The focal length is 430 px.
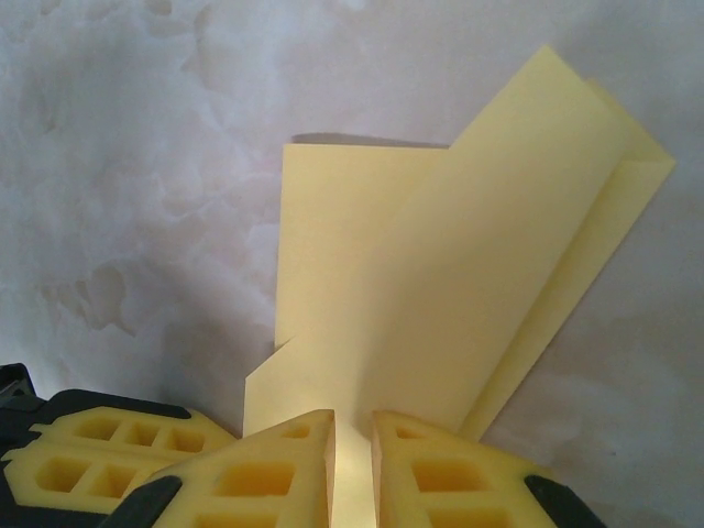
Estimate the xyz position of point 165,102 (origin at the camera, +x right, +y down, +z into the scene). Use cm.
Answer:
(-5.9, -5.2, 13.5)

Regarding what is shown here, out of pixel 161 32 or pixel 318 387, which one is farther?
pixel 161 32

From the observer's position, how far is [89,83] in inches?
6.26

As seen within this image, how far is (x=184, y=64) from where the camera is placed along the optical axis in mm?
128

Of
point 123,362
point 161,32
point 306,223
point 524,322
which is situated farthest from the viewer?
point 123,362

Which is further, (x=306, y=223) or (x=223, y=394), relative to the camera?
(x=223, y=394)

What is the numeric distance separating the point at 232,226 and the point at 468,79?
0.243 ft

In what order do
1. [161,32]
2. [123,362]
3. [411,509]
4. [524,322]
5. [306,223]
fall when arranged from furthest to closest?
[123,362] → [161,32] → [306,223] → [524,322] → [411,509]

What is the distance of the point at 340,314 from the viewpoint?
105 mm

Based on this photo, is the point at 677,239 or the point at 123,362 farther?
the point at 123,362

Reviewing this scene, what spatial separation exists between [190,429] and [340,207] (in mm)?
81

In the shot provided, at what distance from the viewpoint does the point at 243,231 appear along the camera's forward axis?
0.122 m

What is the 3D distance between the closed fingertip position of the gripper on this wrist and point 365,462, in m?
0.018

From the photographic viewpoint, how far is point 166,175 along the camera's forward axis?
5.46 inches

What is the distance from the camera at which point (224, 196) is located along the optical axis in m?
0.124

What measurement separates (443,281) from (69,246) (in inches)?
6.62

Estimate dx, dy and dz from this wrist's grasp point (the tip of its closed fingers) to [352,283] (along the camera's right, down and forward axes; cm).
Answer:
(-0.1, -3.2, 0.9)

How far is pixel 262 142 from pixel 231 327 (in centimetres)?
5.5

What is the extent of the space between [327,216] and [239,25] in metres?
0.058

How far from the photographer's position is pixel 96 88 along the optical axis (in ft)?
0.514

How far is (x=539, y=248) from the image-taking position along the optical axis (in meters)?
0.078

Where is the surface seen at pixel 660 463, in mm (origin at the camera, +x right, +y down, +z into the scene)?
(52, 33, 72)

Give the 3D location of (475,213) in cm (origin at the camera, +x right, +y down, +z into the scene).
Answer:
(2.4, -1.1, 8.4)

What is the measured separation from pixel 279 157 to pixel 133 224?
7.4 centimetres

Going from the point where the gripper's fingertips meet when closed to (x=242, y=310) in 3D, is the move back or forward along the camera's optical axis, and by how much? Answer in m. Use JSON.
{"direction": "forward", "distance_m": 0.033}

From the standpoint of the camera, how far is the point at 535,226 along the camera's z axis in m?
0.078

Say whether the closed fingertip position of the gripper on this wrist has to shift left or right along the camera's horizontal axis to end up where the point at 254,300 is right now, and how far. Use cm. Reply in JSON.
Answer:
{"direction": "left", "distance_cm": 2.8}
